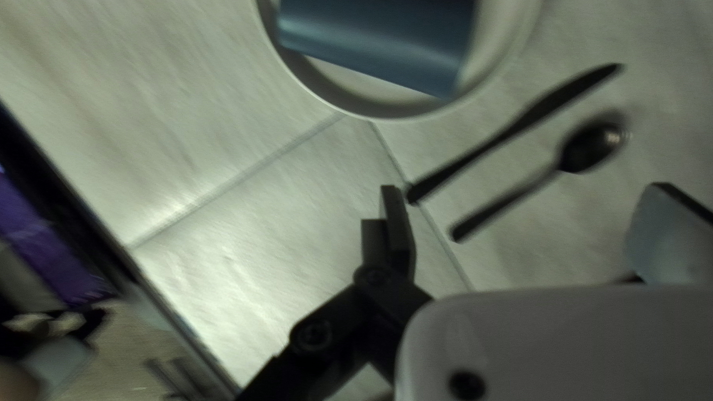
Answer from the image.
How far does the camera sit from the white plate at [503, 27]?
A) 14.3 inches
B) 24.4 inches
A)
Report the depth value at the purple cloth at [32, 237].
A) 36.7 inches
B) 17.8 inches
B)
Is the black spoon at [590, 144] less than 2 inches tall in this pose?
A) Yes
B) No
A)
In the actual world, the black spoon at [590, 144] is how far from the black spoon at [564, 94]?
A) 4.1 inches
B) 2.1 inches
B)
